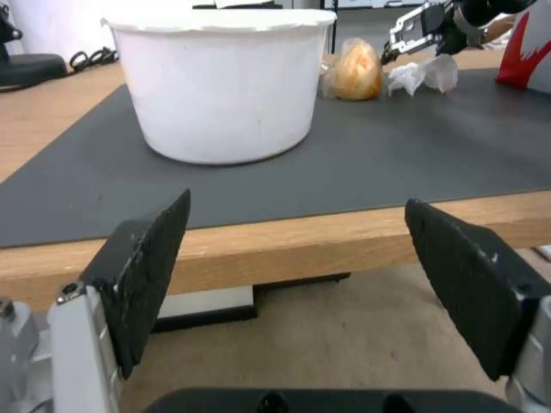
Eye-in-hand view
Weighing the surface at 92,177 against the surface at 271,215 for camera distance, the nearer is the surface at 271,215.
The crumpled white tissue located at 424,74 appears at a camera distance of 44.2 centimetres.
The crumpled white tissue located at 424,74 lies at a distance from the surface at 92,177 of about 46.6 centimetres.
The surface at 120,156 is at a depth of 27.3 centimetres.
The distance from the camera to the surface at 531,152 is 27.0 centimetres.
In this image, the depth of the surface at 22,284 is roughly 16.9 centimetres.
